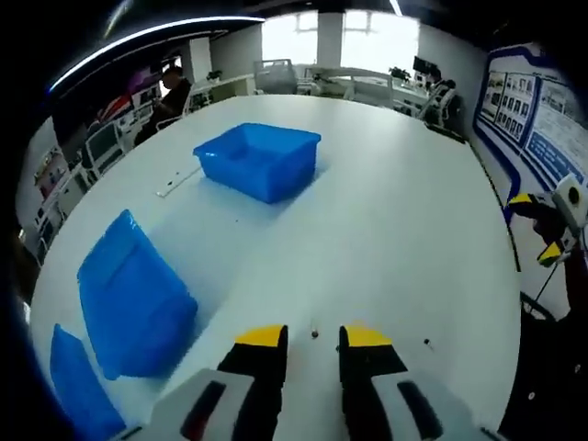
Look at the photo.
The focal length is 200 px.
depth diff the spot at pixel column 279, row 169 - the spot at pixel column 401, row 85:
-164.9 cm.
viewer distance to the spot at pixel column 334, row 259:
18.8 cm.
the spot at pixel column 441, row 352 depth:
12.4 cm.
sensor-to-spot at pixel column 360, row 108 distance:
55.6 cm.
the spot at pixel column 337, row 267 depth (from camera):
18.3 cm.
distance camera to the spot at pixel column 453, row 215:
23.1 cm.
